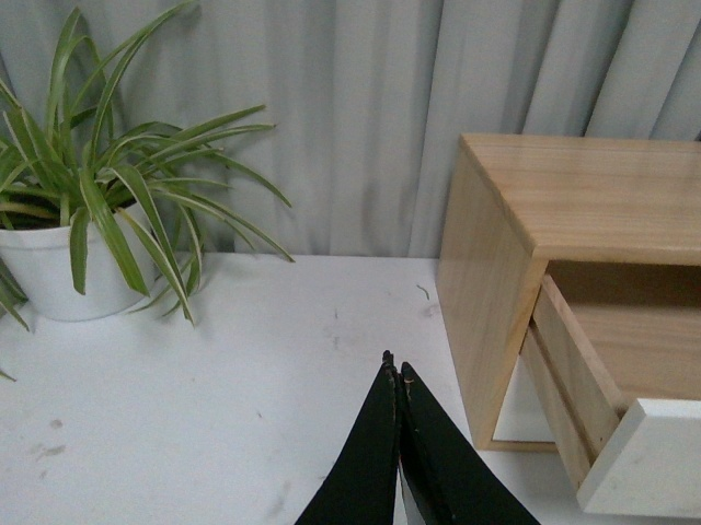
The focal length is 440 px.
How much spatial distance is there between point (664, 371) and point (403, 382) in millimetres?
295

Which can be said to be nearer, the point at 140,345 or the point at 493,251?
the point at 493,251

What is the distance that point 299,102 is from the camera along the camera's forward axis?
53.7cm

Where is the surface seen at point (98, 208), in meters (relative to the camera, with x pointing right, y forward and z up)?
(-0.240, 0.413, 0.058)

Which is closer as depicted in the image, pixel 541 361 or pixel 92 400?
pixel 541 361

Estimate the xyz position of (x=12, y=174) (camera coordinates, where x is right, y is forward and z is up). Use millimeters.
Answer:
(-331, 424, 93)

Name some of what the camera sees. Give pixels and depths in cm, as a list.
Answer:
- potted plant (100, 209): 41.3 cm

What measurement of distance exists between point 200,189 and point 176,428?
0.32m

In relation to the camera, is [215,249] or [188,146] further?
[215,249]

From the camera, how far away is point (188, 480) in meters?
0.35

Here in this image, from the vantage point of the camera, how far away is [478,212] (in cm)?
40.0

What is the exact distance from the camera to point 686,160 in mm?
440

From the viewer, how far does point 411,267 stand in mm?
644

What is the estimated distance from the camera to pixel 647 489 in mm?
204

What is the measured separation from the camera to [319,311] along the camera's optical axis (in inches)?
21.58

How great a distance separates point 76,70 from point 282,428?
1.565 ft

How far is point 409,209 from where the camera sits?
616mm

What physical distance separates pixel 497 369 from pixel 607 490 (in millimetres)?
130
